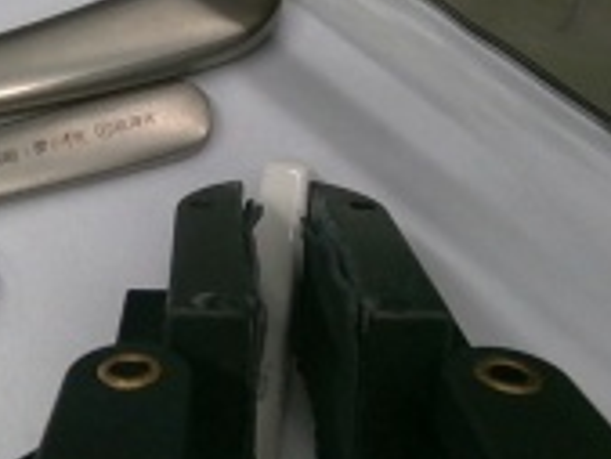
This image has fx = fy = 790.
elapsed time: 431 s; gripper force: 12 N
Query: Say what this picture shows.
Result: A dark two-fingered gripper has a slim white object between its jaws above a pale surface, with two metal handles lying nearby.
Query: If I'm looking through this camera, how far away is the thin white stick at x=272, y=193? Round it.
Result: 10 cm
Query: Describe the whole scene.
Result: Two dark gripper fingers reach up from the bottom of the view, with a narrow white object between them. At the upper left are two smooth, silvery metal handles, one of which has small markings on it. The surface beneath is whitish, and a darker area shows in the top right corner.
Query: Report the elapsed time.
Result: The elapsed time is 431 seconds.
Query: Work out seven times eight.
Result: Fifty-six
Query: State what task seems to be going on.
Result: The gripper seems to be picking up or holding a slim white object.
